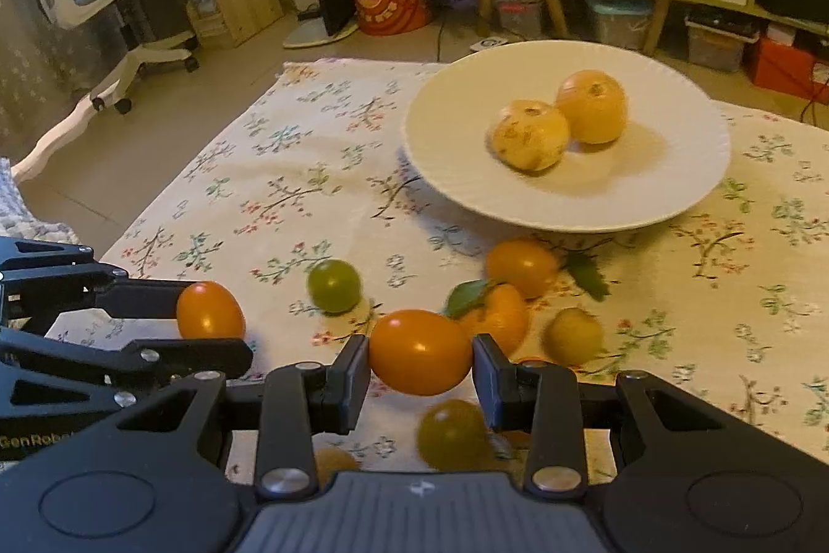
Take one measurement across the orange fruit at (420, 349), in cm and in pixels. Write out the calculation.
True size ≈ 2.7 cm
Edge pixels: (420, 310), (420, 395)
Size in pixels = 395 − 310 = 85 px
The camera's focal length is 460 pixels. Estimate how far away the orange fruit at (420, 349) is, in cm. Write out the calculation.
Distance = focal length × true size / size in pixels = 460 × 2.7 / 85 = 14.6 cm
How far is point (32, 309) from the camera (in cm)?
14.0
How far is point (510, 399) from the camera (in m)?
0.097
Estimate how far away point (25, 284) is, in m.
0.134
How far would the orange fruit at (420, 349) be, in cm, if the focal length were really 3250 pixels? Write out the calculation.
Distance = focal length × true size / size in pixels = 3250 × 2.7 / 85 = 103.2 cm
